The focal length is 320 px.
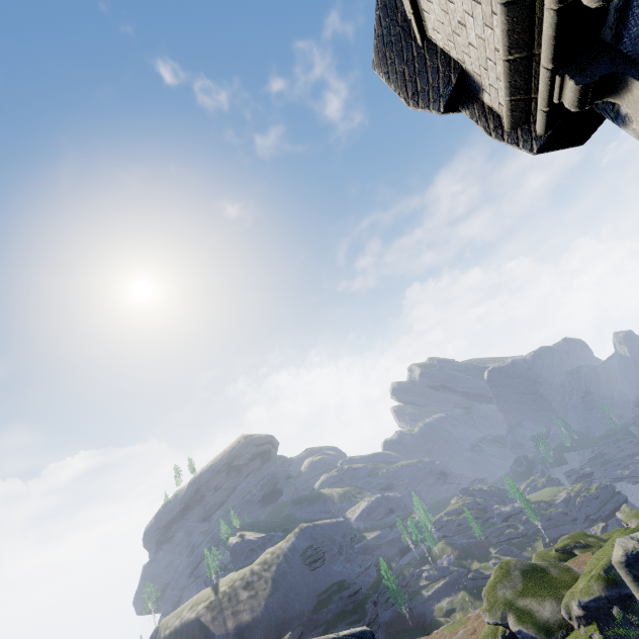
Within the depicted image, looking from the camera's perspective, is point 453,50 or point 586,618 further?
point 586,618

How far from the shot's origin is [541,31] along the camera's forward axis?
2.67 metres

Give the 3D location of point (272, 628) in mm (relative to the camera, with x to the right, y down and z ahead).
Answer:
(-11302, 74821, 78277)

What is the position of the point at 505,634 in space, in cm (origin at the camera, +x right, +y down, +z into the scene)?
(1683, 2848, 2919)

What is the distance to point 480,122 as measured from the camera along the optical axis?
13.7 feet

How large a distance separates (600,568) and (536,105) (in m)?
36.9

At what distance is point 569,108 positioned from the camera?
2.99 metres

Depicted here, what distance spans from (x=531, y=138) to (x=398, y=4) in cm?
272

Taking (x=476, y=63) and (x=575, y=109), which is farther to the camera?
(x=476, y=63)

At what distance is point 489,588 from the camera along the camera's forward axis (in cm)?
3114

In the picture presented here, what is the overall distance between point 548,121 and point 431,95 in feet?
5.53

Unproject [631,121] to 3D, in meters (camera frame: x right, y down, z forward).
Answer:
(2.88, -1.83, 2.99)

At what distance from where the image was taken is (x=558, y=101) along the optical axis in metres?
3.04

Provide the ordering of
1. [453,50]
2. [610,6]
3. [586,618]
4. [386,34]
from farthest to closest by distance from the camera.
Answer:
1. [586,618]
2. [386,34]
3. [453,50]
4. [610,6]

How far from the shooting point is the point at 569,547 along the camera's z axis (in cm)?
4582

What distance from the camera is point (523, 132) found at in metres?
3.75

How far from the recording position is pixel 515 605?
28.8 m

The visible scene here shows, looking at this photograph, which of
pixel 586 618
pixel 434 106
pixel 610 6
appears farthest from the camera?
pixel 586 618

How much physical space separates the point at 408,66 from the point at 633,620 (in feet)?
121

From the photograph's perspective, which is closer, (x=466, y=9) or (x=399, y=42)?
(x=466, y=9)

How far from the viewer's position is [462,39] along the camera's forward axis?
352 centimetres

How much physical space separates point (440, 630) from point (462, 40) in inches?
2408

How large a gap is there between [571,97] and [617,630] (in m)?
36.1
